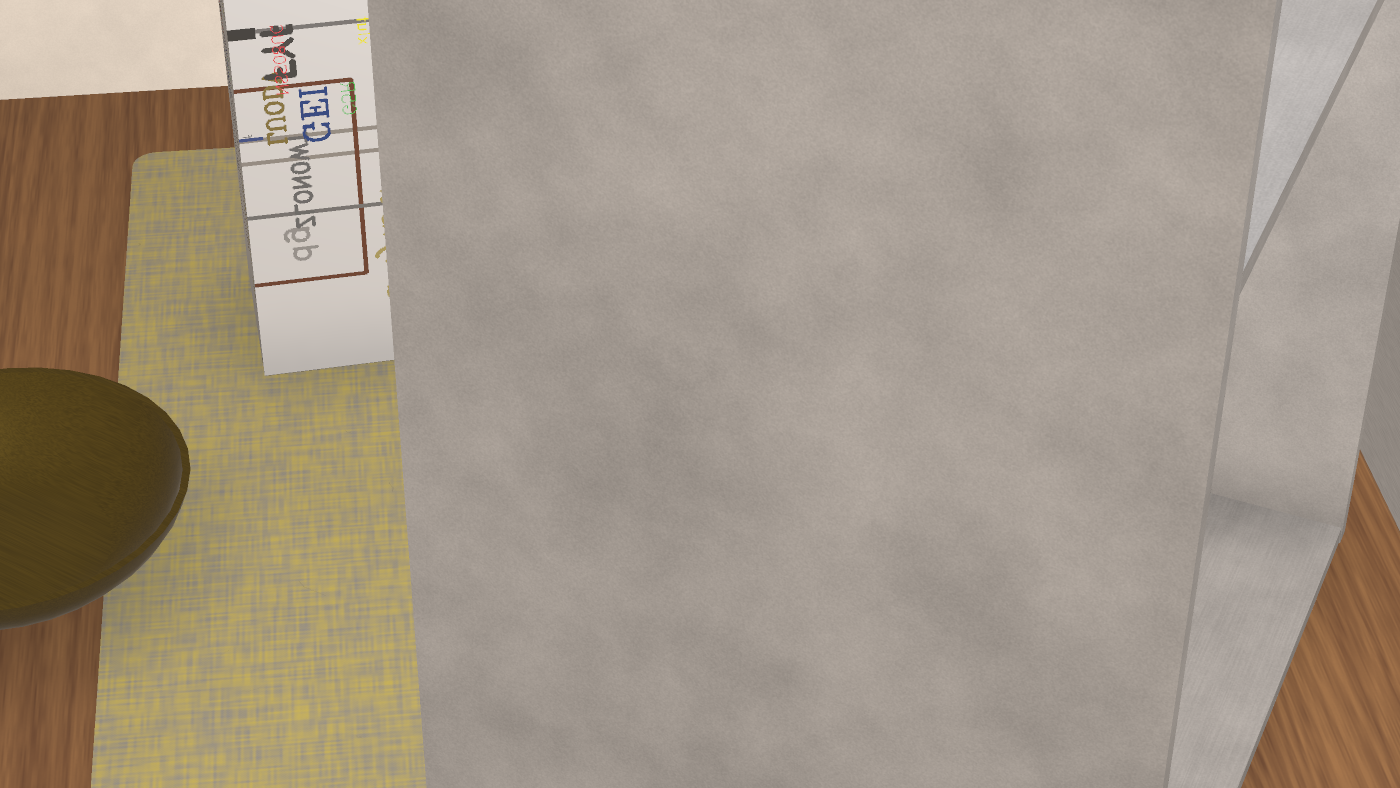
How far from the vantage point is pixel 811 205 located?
0.751 metres

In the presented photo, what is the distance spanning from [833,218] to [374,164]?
42.7 cm

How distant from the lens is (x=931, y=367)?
0.766m

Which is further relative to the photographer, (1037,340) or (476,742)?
(476,742)

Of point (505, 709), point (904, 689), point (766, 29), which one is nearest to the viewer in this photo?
point (766, 29)

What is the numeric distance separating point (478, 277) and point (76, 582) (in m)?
0.339

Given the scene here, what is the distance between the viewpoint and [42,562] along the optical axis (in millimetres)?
1096

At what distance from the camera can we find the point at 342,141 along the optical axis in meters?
1.133

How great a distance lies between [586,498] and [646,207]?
0.359ft

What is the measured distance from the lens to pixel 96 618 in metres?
1.081

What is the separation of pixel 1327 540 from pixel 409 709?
0.353 metres

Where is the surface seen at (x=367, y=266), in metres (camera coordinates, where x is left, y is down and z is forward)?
(0.134, -0.051, 1.171)

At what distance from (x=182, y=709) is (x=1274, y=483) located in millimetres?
419

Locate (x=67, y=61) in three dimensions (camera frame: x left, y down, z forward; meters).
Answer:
(0.328, -0.172, 1.506)

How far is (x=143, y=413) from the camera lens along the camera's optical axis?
1.124 m

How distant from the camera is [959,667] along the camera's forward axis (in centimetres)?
82.4

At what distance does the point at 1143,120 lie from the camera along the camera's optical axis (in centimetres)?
69.6

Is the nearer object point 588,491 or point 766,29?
point 766,29

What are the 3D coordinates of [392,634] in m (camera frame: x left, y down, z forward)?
(0.113, 0.089, 1.071)

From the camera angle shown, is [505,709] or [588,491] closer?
[588,491]

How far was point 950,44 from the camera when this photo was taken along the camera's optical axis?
0.706 meters

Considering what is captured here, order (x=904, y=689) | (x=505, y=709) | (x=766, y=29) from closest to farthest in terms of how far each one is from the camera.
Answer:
(x=766, y=29), (x=904, y=689), (x=505, y=709)

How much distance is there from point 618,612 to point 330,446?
0.318 m
